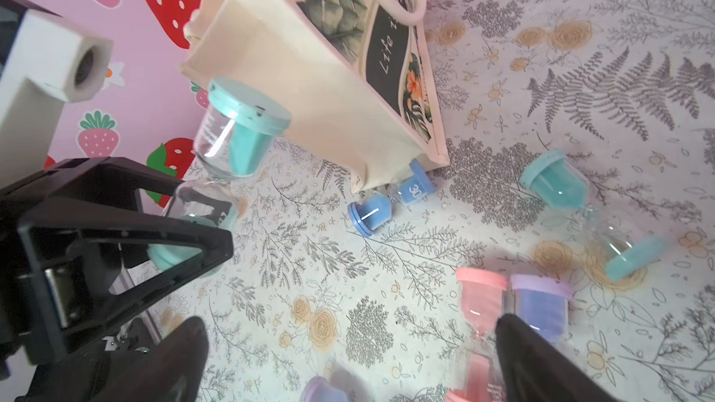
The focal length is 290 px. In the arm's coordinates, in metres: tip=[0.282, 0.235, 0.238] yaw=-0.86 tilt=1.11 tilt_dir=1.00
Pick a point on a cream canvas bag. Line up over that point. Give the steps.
Cream canvas bag: at (306, 25)
Going straight down, the gripper lands at: (471, 358)
Gap right in the image ≈ -0.035 m
Gap up in the image ≈ 0.178 m
Image right, in the arm's axes = (cos(yaw), sin(yaw)) = (cos(-0.86), sin(-0.86)) = (0.652, -0.758)
Image up, in the arm's axes = (-sin(yaw), cos(yaw)) = (0.758, 0.652)
Move = gap right · image right + gap up · image up = -0.035 · (0.652, -0.758) + 0.178 · (0.758, 0.652) = (0.112, 0.143) m
New position = tip + move = (0.282, 0.235) + (0.112, 0.143) = (0.394, 0.378) m
Distance to move = √(0.112² + 0.143²) = 0.182 m
Lined up before moving (within 0.02 m)? 0.182 ≥ 0.02, so no
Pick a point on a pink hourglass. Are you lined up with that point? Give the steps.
Pink hourglass: at (474, 397)
Going straight down, the gripper lands at: (471, 358)
Gap right in the image ≈ 0.000 m
Gap up in the image ≈ -0.024 m
Image right, in the arm's axes = (cos(yaw), sin(yaw)) = (cos(-0.86), sin(-0.86)) = (0.652, -0.758)
Image up, in the arm's axes = (-sin(yaw), cos(yaw)) = (0.758, 0.652)
Move = gap right · image right + gap up · image up = 0.000 · (0.652, -0.758) + (-0.024) · (0.758, 0.652) = (-0.018, -0.016) m
New position = tip + move = (0.282, 0.235) + (-0.018, -0.016) = (0.264, 0.219) m
Distance to move = √((-0.018)² + (-0.016)²) = 0.024 m
Lined up (within 0.02 m)? 0.024 ≥ 0.02, so no
